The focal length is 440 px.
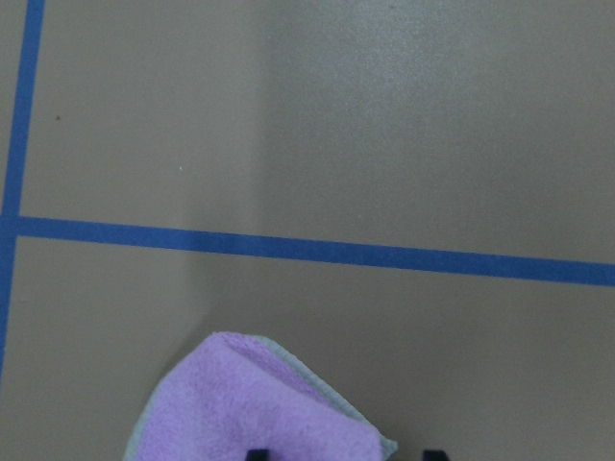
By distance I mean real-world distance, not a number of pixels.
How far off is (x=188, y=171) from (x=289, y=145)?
0.051 meters

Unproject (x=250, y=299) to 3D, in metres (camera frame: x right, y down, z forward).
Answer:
(-0.028, 0.034, 0.212)

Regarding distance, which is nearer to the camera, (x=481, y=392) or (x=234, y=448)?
(x=234, y=448)

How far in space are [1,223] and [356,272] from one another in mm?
183

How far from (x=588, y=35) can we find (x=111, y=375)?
0.907 feet

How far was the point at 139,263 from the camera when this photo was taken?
0.219 metres

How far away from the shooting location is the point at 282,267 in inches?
8.32

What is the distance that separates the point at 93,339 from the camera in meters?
0.219

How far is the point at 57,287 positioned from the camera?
22.2cm

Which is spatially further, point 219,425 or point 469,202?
point 469,202

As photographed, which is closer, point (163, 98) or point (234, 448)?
point (234, 448)

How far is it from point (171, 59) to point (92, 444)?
19.4 cm

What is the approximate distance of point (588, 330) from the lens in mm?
197

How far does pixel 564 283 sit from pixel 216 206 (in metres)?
0.164

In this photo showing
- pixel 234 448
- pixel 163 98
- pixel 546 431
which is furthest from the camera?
pixel 163 98

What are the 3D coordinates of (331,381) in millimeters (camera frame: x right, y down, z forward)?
(10, 71, 207)

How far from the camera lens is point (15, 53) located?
231 millimetres

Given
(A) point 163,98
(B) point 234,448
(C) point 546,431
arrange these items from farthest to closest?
1. (A) point 163,98
2. (C) point 546,431
3. (B) point 234,448

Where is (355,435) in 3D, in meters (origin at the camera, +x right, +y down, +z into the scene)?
(0.016, 0.070, 0.150)

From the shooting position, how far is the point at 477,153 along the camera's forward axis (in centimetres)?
20.5

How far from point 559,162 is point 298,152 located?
11.9 cm

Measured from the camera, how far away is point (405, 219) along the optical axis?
0.678 feet

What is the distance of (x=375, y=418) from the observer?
0.204 metres
